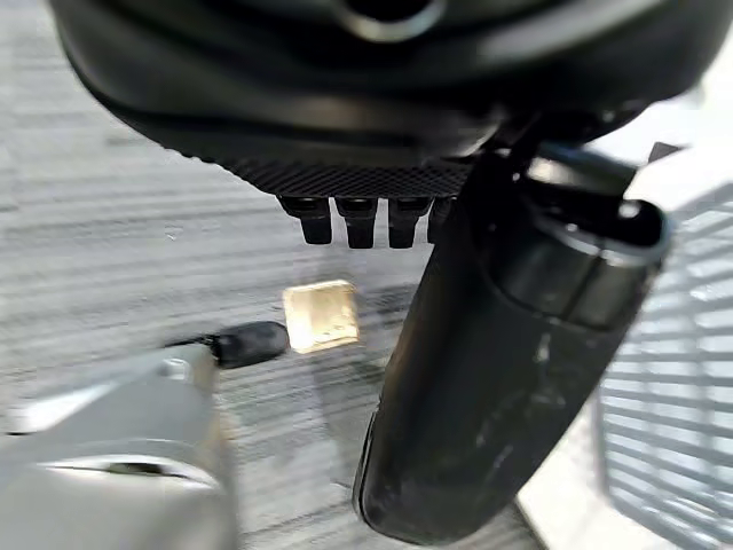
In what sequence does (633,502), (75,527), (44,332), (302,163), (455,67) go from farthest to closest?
(44,332), (633,502), (75,527), (302,163), (455,67)

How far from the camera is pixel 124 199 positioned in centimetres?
56.0

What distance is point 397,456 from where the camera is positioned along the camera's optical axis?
67mm

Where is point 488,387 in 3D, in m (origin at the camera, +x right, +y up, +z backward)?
(0.016, -0.015, -0.054)

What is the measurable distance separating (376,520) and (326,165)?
0.264 feet

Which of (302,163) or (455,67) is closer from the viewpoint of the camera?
(455,67)

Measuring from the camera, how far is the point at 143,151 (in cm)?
57.8

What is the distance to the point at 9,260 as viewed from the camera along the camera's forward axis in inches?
20.07

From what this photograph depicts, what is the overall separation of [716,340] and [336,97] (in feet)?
0.888

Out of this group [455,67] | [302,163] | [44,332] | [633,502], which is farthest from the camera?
[44,332]

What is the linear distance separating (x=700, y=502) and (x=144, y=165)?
0.778 meters

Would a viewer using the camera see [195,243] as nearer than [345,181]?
No

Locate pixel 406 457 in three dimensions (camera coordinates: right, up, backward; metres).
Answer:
(0.004, -0.032, -0.066)

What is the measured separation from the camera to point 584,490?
28.4cm

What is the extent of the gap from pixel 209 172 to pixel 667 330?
65.5cm

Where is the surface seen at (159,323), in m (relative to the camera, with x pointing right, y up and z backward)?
(-0.354, -0.054, -0.548)

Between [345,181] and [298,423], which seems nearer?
[345,181]

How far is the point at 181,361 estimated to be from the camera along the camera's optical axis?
1.224 ft

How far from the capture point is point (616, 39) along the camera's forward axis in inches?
1.58

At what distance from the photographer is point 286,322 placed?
0.597 m

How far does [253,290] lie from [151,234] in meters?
0.182

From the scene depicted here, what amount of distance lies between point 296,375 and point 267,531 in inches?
9.47

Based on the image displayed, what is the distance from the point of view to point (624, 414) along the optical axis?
0.273 m
